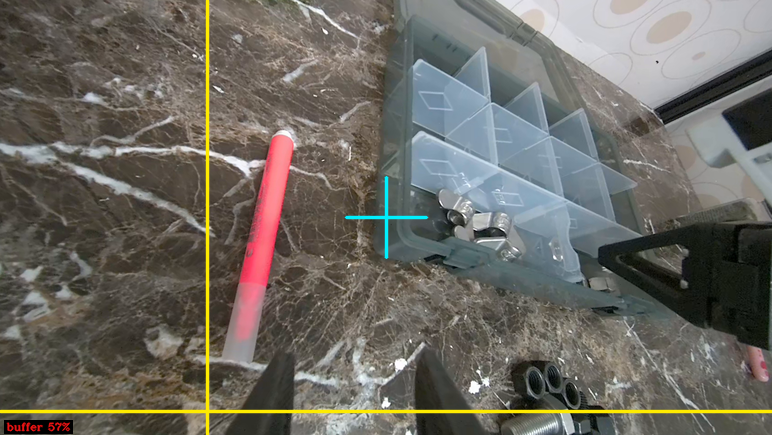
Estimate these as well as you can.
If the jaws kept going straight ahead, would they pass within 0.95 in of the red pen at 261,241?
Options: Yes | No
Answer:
No
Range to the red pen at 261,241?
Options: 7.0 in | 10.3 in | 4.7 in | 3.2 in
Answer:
7.0 in
